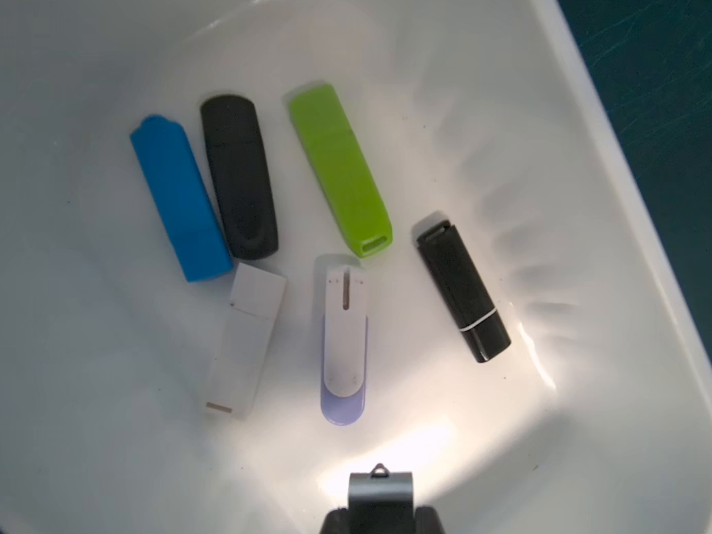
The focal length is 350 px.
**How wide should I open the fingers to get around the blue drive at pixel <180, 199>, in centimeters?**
2 centimeters wide.

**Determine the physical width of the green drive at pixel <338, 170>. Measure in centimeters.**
I'd put it at 2 centimeters.

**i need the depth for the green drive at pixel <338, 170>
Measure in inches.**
5 inches from the camera.

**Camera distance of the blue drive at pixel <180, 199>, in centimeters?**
Close to 12 centimeters.

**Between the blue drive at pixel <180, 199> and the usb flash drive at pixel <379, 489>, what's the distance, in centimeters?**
Estimated: 11 centimeters.

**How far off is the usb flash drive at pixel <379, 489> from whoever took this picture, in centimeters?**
The camera is 8 centimeters from the usb flash drive at pixel <379, 489>.

